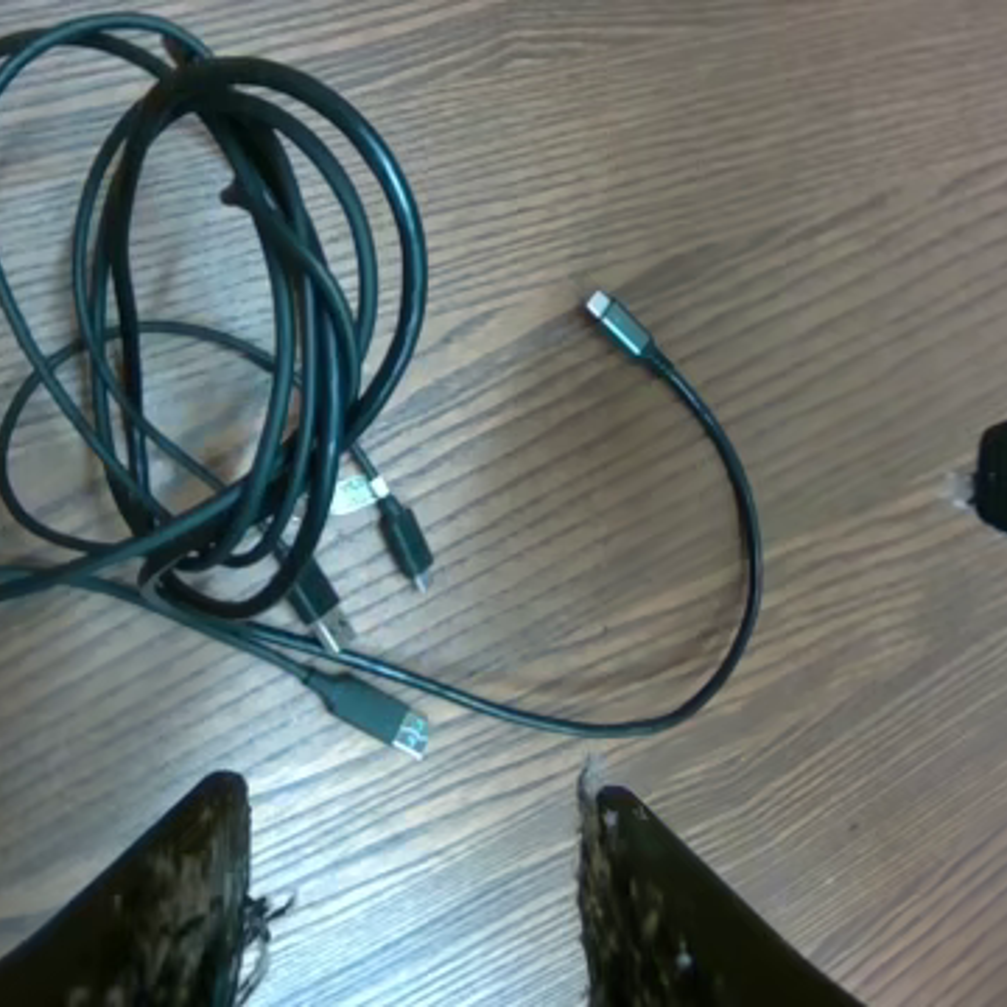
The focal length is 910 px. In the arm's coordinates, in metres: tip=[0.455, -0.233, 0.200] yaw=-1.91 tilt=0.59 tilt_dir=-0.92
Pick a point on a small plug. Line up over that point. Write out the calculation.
Small plug: at (356, 700)
Spot straight below the gripper: (208, 628)
Offset right in the image ≈ 0.047 m
Offset up in the image ≈ -0.025 m
Image right, in the arm's axes = (cos(yaw), sin(yaw)) = (cos(-1.91), sin(-1.91)) = (-0.333, -0.943)
Image up, in the arm's axes = (-sin(yaw), cos(yaw)) = (0.943, -0.333)
Move = offset right · image right + offset up · image up = 0.047 · (-0.333, -0.943) + (-0.025) · (0.943, -0.333) = (-0.039, -0.036) m
New position = tip + move = (0.455, -0.233) + (-0.039, -0.036) = (0.416, -0.269) m
Length of the move = √((-0.039)² + (-0.036)²) = 0.053 m
Lined up before moving (within 0.02 m)? 0.053 ≥ 0.02, so no
